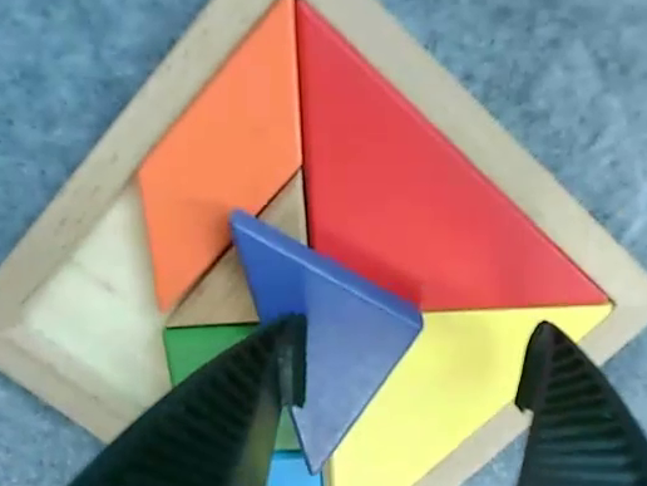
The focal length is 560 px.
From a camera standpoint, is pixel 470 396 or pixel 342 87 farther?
pixel 470 396

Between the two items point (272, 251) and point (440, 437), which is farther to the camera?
point (440, 437)

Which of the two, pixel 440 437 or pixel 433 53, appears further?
pixel 440 437

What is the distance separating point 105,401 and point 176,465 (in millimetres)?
64

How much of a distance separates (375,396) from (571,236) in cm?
5.8

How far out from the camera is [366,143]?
117mm

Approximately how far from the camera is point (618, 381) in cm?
14.4

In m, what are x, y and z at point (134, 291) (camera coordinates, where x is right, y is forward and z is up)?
(-0.045, 0.137, -0.012)

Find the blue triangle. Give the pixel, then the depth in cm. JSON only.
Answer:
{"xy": [327, 325], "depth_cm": 12.1}

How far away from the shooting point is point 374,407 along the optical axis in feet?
0.45

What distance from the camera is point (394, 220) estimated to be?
0.12 metres

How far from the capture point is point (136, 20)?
4.68 inches

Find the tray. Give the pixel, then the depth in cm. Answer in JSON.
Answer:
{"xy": [133, 148], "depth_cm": 11.9}

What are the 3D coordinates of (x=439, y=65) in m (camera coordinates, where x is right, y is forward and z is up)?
(0.024, 0.114, 0.036)

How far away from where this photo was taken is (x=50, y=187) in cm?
13.0

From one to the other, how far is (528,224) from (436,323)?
30 millimetres

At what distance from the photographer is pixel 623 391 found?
0.474 feet

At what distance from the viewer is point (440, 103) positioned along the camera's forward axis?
0.12 m

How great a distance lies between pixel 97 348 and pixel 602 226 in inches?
4.93
